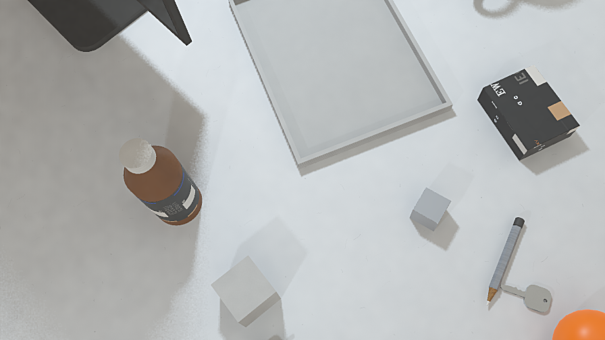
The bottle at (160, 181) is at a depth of 50.9 centimetres.
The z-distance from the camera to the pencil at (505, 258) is 56.1 centimetres.
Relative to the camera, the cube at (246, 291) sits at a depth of 52.8 centimetres.
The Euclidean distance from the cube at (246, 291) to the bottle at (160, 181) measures 13.6 centimetres.
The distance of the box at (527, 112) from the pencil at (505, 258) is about 16.5 centimetres.
